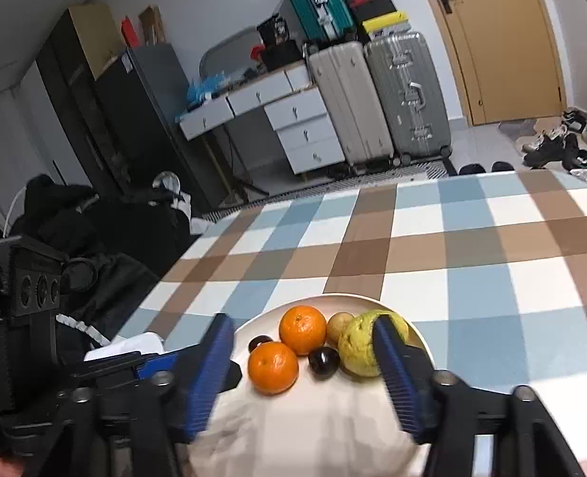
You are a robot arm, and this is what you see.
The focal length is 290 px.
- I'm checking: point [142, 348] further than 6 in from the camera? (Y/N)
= Y
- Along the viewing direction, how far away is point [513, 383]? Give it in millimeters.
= 145
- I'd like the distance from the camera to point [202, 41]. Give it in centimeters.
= 196.3
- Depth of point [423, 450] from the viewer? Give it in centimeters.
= 13.9
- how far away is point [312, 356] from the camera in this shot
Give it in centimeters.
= 22.0
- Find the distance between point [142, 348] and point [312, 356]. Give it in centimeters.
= 20.6
